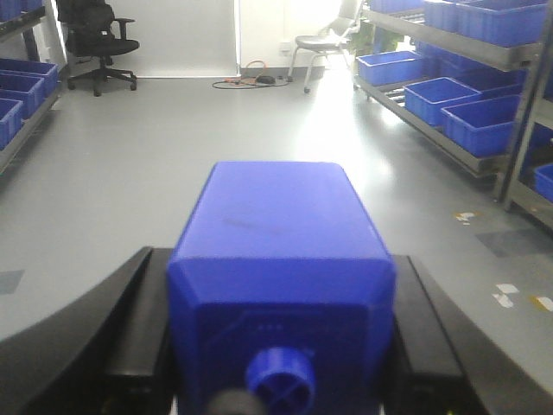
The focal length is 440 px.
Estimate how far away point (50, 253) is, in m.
1.800
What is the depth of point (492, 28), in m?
1.997
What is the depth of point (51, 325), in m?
0.078
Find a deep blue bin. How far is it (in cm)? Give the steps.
Location: (281, 270)
Edge pixels: (168, 288), (393, 288)
Apparent size = 393 - 168 = 225 px
Physical size ≈ 4.2 cm
Distance from the camera = focal length × physical size / apparent size = 440 × 4.2 / 225 = 8.2 cm
